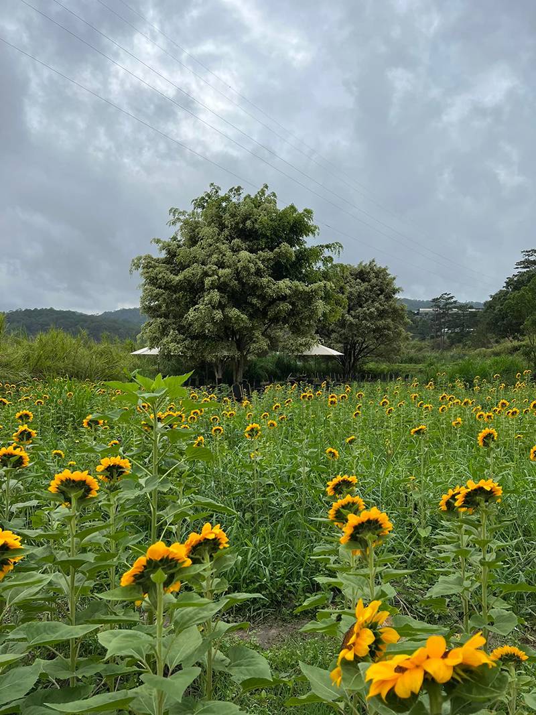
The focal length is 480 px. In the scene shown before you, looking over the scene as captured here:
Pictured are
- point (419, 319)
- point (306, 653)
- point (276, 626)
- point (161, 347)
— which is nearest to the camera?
point (306, 653)

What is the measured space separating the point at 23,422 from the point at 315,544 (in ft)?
6.80

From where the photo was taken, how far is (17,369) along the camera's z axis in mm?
9664

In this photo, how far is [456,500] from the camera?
168 centimetres

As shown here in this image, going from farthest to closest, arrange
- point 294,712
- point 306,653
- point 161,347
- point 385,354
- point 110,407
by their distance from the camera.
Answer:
1. point 385,354
2. point 161,347
3. point 110,407
4. point 306,653
5. point 294,712

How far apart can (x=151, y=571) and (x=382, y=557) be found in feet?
2.28

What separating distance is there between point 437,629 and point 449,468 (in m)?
3.28

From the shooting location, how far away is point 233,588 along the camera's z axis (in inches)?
104

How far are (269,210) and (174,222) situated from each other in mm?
3697

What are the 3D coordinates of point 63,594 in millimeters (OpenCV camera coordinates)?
(-744, 865, 1765)

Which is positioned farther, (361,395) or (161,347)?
(161,347)

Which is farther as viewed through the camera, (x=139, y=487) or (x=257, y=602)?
(x=257, y=602)

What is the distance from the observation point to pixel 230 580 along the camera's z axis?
8.53 feet

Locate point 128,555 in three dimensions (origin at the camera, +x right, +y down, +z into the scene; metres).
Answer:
(-0.52, 0.74, 1.80)

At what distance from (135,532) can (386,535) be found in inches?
83.2

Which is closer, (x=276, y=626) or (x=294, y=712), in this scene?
(x=294, y=712)

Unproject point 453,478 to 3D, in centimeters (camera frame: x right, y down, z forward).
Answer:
(141, 91, 366)

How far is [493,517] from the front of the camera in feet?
8.03

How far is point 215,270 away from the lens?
1413 centimetres

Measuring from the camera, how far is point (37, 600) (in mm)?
1332

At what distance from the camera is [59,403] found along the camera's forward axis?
598 cm

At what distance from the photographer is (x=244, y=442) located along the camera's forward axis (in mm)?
4453

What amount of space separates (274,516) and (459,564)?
1389 millimetres
